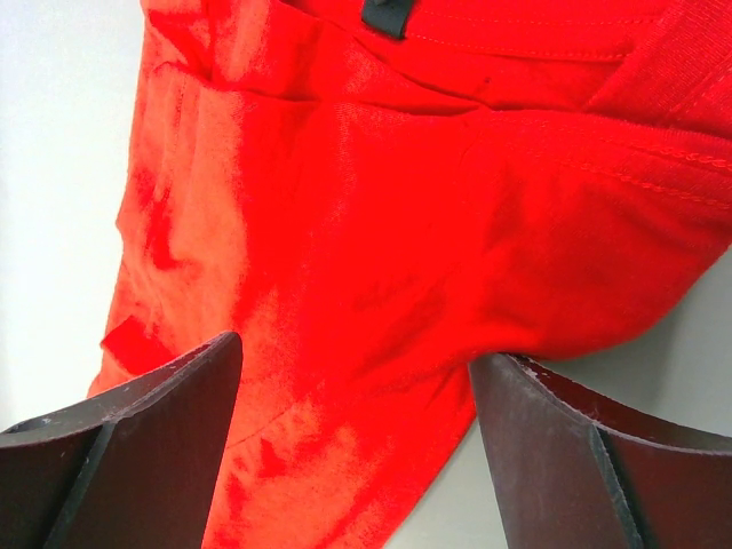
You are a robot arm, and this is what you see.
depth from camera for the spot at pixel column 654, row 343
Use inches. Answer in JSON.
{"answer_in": 4.9}
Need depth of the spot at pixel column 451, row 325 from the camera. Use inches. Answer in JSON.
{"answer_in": 5.6}
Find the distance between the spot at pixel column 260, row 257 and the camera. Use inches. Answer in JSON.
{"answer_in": 6.7}
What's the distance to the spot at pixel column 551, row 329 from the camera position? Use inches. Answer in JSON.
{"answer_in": 5.1}
